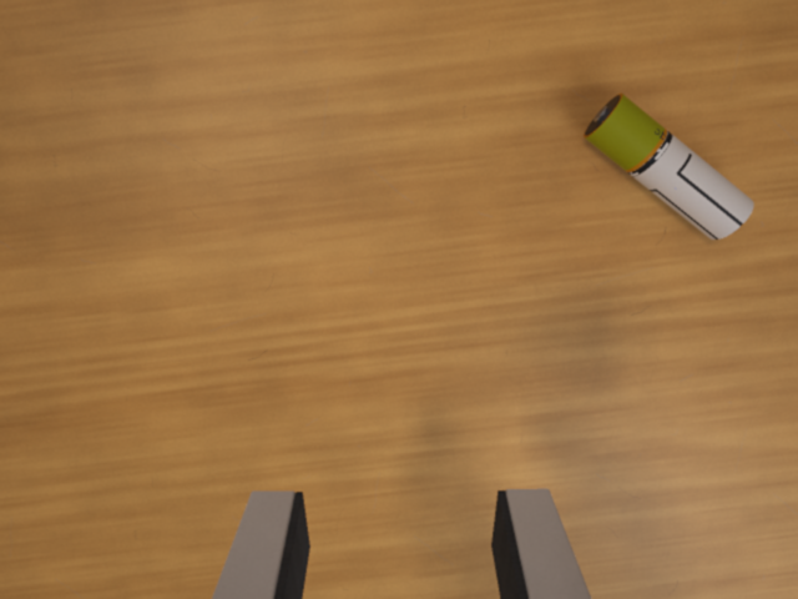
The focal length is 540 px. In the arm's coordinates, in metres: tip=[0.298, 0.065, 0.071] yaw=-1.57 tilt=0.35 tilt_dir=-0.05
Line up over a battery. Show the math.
Battery: at (668, 167)
Where the gripper would land: (393, 354)
Error right in the picture ≈ 0.107 m
Error up in the picture ≈ 0.079 m
Picture right, in the arm's axes = (cos(yaw), sin(yaw)) = (cos(-1.57), sin(-1.57)) = (0.001, -1.000)
Picture up, in the arm's axes = (-sin(yaw), cos(yaw)) = (1.000, 0.001)
Move = error right · picture right + error up · picture up = 0.107 · (0.001, -1.000) + 0.079 · (1.000, 0.001) = (0.079, -0.107) m
Target = tip + move = (0.298, 0.065) + (0.079, -0.107) = (0.377, -0.042) m
Length of the move = √(0.079² + (-0.107)²) = 0.133 m
Already lined up (within 0.02 m)? 0.133 ≥ 0.02, so no
